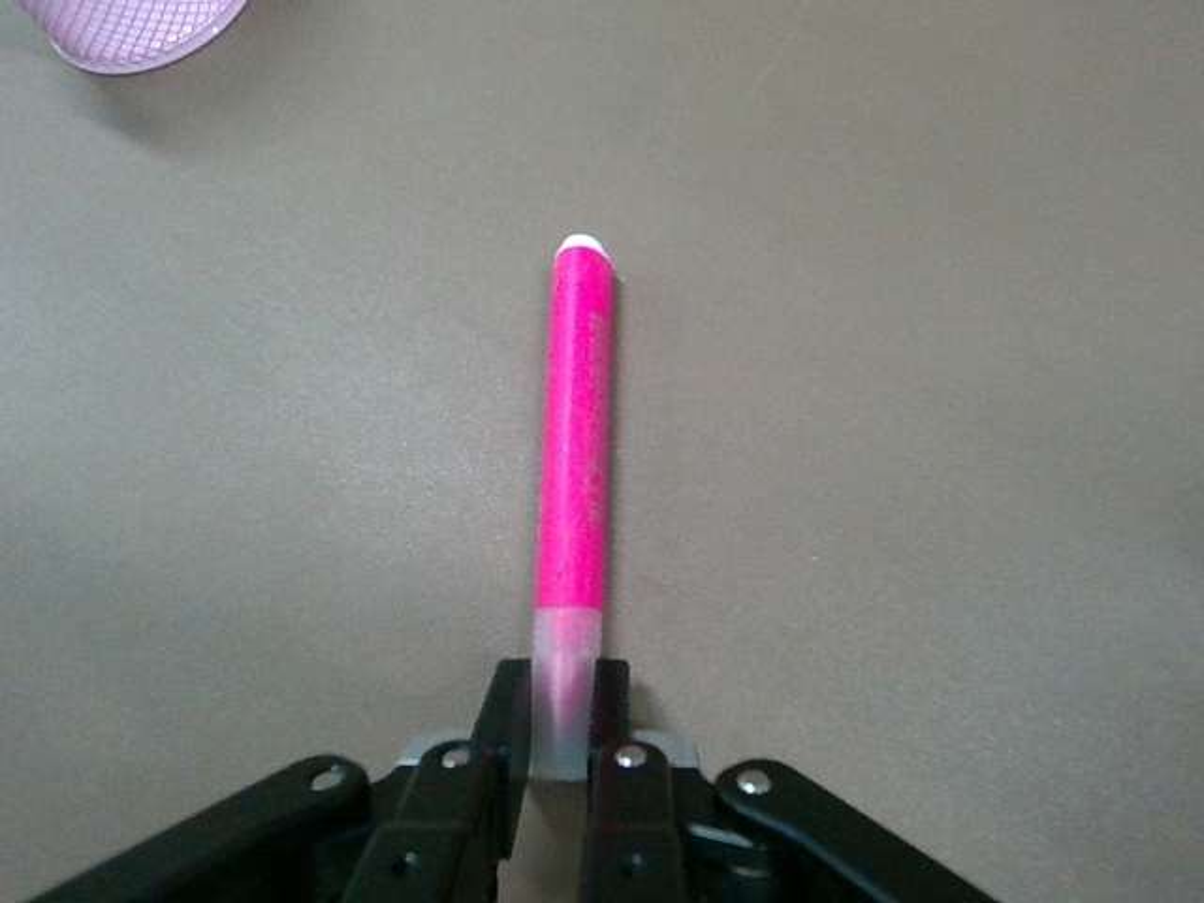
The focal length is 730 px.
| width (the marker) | 0.015m. |
